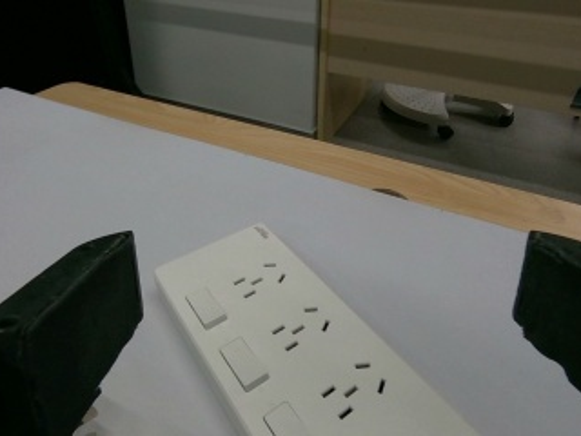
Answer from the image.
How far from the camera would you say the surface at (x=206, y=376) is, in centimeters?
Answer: 21.8cm
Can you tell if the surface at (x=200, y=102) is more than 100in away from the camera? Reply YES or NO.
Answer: NO
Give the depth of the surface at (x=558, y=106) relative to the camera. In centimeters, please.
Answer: 115.9cm
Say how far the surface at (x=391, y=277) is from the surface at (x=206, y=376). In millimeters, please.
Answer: 141mm
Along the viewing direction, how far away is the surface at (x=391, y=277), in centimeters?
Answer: 28.1cm
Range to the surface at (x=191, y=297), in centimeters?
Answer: 23.6cm
